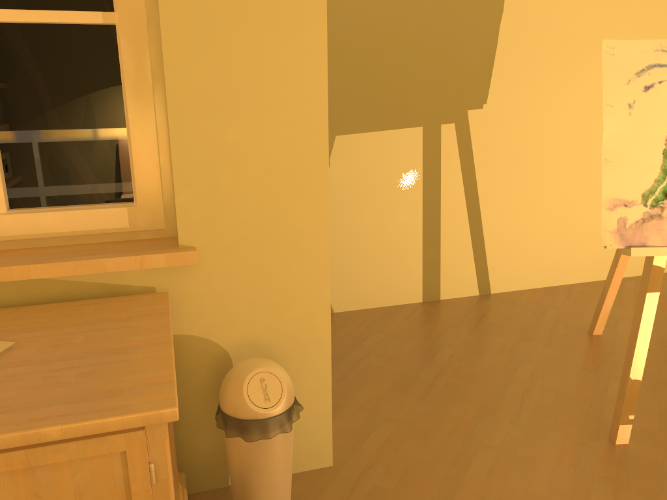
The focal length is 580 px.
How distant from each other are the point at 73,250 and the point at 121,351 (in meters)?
0.52

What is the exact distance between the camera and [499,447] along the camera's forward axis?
2.14 metres

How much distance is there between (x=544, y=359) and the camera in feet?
9.29

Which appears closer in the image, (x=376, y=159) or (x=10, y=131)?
(x=10, y=131)

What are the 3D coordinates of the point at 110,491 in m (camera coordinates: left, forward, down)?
(0.42, 1.09, 0.46)

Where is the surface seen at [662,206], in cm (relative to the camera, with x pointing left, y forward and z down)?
(-115, 202, -15)

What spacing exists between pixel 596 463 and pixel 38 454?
1.81m

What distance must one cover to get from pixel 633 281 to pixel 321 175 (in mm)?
3058

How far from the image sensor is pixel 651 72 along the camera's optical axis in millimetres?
1999

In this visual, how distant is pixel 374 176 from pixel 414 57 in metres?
0.69

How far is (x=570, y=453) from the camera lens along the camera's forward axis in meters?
2.10

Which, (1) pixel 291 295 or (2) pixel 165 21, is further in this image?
(1) pixel 291 295

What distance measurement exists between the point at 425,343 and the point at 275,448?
5.05 ft

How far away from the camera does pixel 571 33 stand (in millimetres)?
3443

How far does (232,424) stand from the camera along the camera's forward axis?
5.21ft

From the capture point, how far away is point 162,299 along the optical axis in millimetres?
1614

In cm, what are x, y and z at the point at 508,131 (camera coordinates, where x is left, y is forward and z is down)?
(-106, 348, -72)

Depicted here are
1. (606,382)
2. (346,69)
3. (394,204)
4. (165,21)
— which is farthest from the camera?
(394,204)

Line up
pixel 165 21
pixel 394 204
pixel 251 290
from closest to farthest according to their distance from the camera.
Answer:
pixel 165 21 → pixel 251 290 → pixel 394 204

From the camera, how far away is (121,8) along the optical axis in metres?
1.61

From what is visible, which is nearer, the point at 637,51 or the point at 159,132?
the point at 159,132

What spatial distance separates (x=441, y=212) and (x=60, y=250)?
7.65ft

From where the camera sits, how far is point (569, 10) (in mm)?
3400
